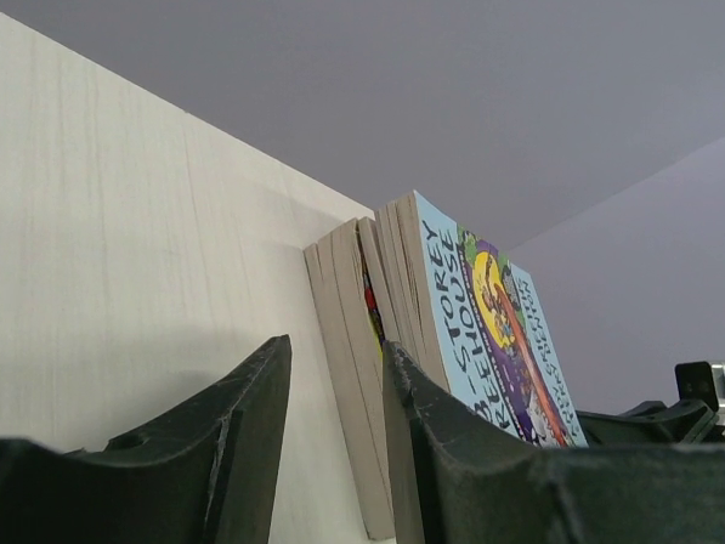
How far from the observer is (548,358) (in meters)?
0.318

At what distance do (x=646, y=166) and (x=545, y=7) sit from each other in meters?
0.491

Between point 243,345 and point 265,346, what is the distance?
4.0cm

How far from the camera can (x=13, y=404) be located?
0.104 metres

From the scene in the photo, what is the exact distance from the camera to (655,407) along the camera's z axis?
1.255 ft

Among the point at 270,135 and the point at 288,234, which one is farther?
the point at 270,135

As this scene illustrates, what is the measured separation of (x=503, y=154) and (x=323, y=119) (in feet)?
0.899

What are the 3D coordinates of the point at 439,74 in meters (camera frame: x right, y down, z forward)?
(0.071, -0.184, 0.437)

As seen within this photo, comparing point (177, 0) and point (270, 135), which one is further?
point (270, 135)

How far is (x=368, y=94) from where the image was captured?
430 mm

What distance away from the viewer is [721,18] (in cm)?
50.5

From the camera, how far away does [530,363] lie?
0.912 ft

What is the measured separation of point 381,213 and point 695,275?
75.7 cm

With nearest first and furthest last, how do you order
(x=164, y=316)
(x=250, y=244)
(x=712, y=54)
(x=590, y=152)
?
(x=164, y=316) < (x=250, y=244) < (x=712, y=54) < (x=590, y=152)

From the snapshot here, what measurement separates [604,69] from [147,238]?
537 millimetres

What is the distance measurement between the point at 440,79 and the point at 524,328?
0.871 ft

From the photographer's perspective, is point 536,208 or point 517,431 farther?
point 536,208

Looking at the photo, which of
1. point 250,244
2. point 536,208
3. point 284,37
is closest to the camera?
point 250,244

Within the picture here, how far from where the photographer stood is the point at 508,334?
0.263 m

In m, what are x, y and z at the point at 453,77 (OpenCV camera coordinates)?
(0.087, -0.185, 0.447)

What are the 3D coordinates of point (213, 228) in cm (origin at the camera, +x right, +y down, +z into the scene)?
(-5.8, -1.7, 18.4)

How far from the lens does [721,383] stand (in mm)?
366

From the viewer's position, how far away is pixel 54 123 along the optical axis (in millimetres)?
146
